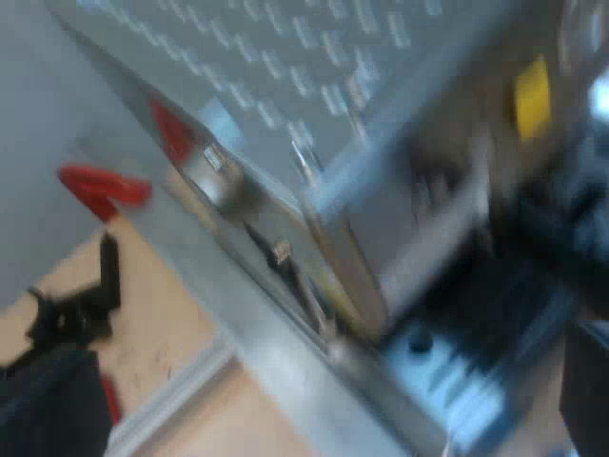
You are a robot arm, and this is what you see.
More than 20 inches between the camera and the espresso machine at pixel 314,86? no
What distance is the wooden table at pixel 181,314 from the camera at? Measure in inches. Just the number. 22.9
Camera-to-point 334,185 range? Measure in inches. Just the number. 7.6
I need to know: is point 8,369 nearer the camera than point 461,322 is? no
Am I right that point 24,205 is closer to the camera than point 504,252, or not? no
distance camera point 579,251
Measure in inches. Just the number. 17.1
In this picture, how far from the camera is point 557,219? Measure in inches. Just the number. 17.8
